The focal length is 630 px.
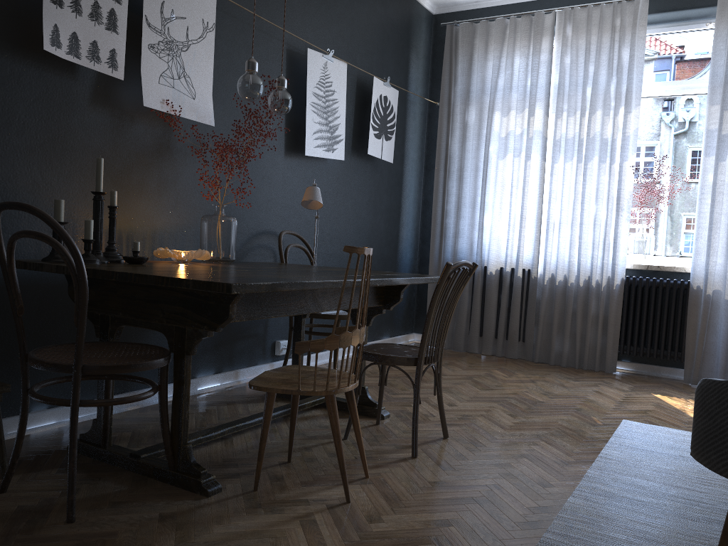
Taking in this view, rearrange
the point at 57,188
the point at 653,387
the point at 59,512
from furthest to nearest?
the point at 653,387
the point at 57,188
the point at 59,512

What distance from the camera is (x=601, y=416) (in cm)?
344

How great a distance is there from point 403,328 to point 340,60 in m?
2.41

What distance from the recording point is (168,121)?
123 inches

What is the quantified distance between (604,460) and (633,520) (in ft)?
2.04

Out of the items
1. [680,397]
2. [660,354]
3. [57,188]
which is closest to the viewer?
[57,188]

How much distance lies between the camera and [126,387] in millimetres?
3042

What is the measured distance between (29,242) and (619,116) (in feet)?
13.3

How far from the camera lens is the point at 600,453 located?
2.77 meters

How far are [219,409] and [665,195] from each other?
149 inches

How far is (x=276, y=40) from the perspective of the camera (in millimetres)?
3793

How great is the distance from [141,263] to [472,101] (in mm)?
3630

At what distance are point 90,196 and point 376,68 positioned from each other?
2.74 metres

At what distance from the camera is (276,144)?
3871mm

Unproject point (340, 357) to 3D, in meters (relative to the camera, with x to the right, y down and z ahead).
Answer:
(-0.17, 0.55, 4.67)

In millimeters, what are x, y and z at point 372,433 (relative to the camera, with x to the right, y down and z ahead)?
(41, 687, 2884)

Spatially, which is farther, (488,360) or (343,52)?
(488,360)

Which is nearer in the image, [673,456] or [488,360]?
[673,456]

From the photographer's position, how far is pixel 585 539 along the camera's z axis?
6.29 ft

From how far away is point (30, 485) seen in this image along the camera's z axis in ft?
6.82

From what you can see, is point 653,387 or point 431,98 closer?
point 653,387

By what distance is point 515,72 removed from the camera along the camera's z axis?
514 cm

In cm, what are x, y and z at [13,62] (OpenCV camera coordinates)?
(-136, -86, 245)
